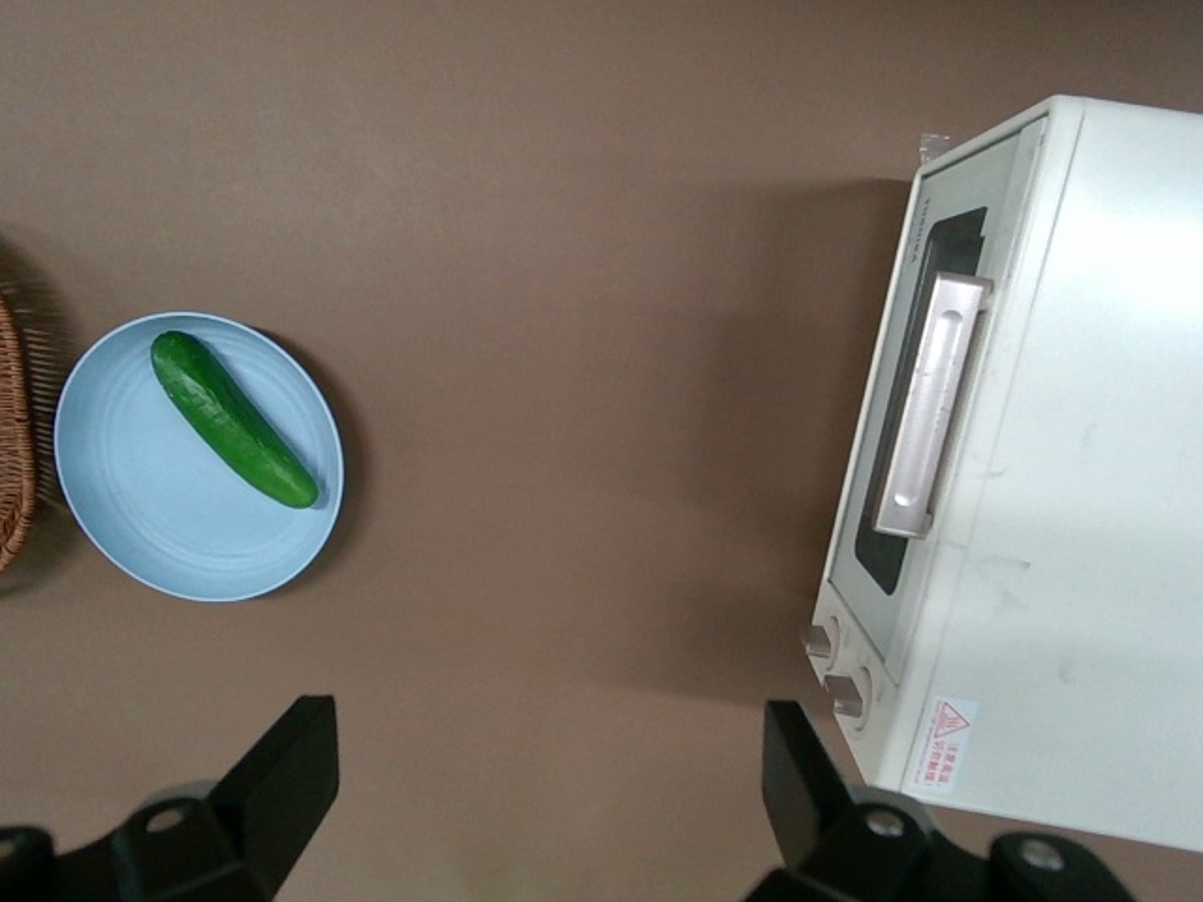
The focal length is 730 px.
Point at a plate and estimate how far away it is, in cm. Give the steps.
Pixel: (156, 498)
Edge pixels: (199, 314), (199, 600)
Size in pixels = 600 − 314 = 286 px
Actual size ≈ 22.9 cm
Depth = focal length × actual size / size in pixels = 730 × 22.9 / 286 = 58.5 cm
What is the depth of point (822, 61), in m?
0.52
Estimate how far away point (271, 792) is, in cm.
11.1
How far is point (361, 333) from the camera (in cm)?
56.1
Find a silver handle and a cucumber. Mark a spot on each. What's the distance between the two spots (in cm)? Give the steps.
Silver handle: at (959, 295), depth ≈ 35.4 cm
Cucumber: at (194, 376), depth ≈ 52.8 cm
Offset across the image ≈ 47.7 cm
Depth offset = 52.8 − 35.4 = 17.4 cm
Distance = √(offset across the image² + depth offset²) = √(47.7² + 17.4²) = 50.8 cm
